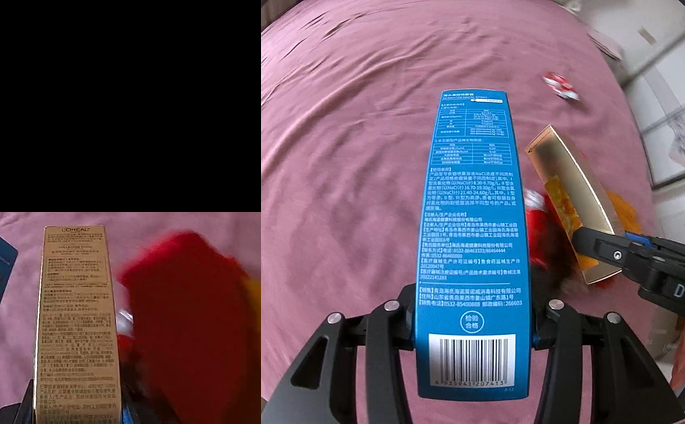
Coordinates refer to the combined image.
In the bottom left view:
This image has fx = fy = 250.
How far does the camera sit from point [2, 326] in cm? 25.8 cm
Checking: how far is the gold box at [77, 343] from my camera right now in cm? 10.6 cm
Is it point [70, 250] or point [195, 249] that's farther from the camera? point [195, 249]
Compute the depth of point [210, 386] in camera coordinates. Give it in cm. 16.8 cm
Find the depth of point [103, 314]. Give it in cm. 11.5 cm
